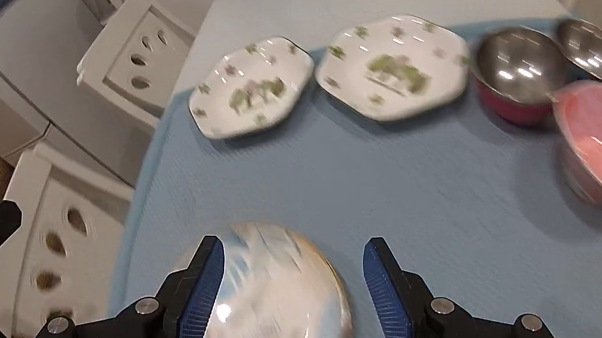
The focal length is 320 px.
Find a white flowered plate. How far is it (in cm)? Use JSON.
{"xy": [253, 88], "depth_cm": 46.8}
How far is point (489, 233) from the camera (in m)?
0.243
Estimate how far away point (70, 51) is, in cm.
87.9
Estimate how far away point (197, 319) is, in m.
0.082
